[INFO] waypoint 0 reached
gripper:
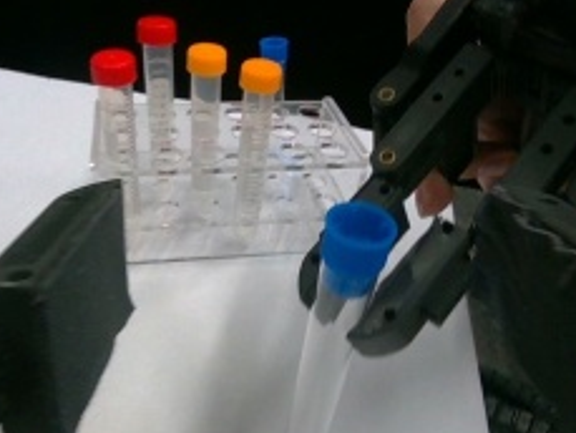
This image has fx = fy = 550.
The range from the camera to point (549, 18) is 163 millimeters.
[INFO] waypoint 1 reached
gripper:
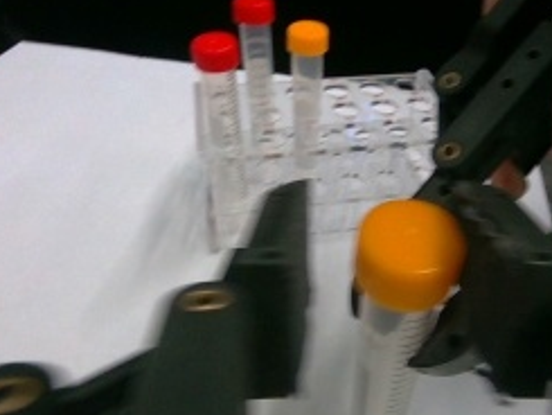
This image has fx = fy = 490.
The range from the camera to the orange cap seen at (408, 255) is 90 millimeters.
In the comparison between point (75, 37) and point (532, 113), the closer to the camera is point (532, 113).
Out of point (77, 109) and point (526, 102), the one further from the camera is point (77, 109).
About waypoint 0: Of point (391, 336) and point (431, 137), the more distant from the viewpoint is point (431, 137).
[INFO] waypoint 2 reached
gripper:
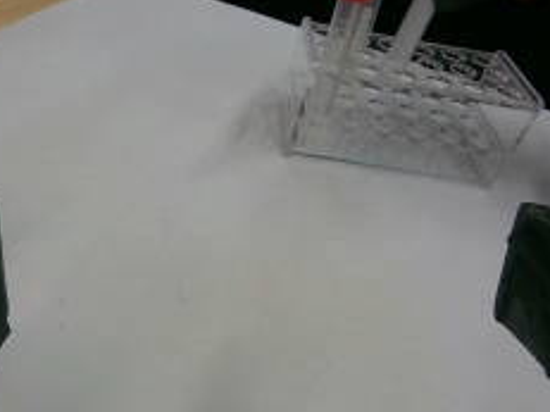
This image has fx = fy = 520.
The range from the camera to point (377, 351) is 270 millimeters.
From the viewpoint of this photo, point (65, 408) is 206 millimeters away.
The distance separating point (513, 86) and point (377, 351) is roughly 222 millimeters.
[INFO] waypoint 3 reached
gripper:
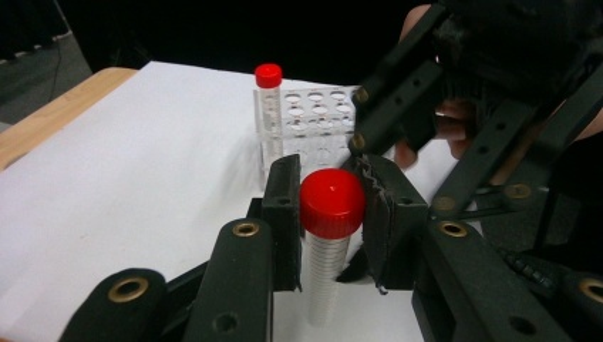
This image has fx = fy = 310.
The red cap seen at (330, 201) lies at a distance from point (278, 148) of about 213 millimeters.
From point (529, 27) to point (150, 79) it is 506 millimeters.
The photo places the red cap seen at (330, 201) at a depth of 86 millimeters.
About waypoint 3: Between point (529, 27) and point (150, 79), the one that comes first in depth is point (529, 27).
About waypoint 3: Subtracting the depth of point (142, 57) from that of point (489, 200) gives -1252 millimeters.
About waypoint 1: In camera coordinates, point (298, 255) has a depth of 85 millimeters.
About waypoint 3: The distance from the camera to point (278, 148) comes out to 294 millimeters.
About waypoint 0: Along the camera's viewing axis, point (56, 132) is 436 millimeters out.
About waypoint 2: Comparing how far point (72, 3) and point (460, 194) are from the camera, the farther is point (72, 3).
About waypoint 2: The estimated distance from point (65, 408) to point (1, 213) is 126 millimeters.
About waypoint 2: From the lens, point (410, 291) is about 308 millimeters away.
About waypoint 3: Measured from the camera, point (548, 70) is 105 millimeters away.
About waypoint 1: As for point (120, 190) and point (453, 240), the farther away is point (120, 190).
